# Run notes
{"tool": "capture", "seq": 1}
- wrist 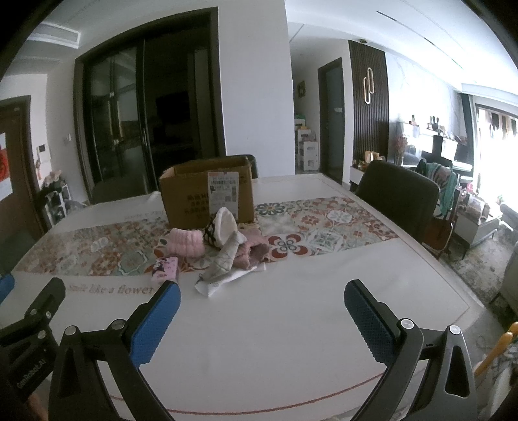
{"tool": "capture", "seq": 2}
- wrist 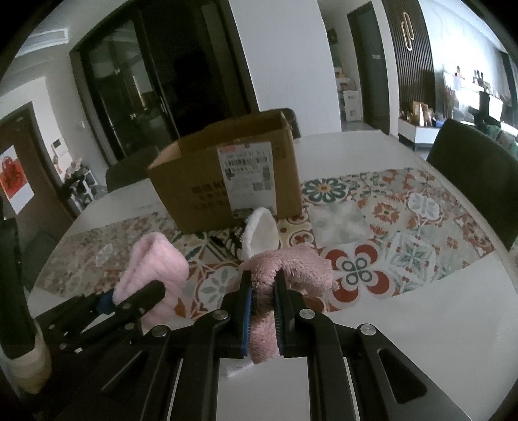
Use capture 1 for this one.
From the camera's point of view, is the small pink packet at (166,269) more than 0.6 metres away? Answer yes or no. No
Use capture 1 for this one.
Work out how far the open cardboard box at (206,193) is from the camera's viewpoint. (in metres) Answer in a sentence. Relative to the camera, the open cardboard box at (206,193) sits at a depth of 0.48 metres.
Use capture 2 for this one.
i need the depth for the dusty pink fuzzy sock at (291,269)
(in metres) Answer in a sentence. The picture puts the dusty pink fuzzy sock at (291,269) at a depth of 0.12 metres.
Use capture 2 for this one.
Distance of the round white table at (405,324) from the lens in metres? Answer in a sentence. Measured from the camera, the round white table at (405,324) is 0.16 metres away.
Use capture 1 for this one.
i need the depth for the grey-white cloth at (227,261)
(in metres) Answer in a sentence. The grey-white cloth at (227,261) lies at roughly 0.31 metres from the camera.
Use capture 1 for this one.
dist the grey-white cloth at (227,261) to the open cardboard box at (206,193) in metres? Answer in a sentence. The grey-white cloth at (227,261) and the open cardboard box at (206,193) sit about 0.23 metres from each other.
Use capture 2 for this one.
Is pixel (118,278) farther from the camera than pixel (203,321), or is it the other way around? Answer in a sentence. Seen from the camera, of pixel (118,278) and pixel (203,321) the further one is pixel (118,278).
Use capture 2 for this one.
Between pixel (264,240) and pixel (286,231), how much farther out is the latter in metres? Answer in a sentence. How much farther pixel (286,231) is than pixel (264,240) from the camera: 0.05 metres.
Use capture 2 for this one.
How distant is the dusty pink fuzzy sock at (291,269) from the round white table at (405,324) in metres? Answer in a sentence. Taking depth into account, the round white table at (405,324) and the dusty pink fuzzy sock at (291,269) are 0.17 metres apart.
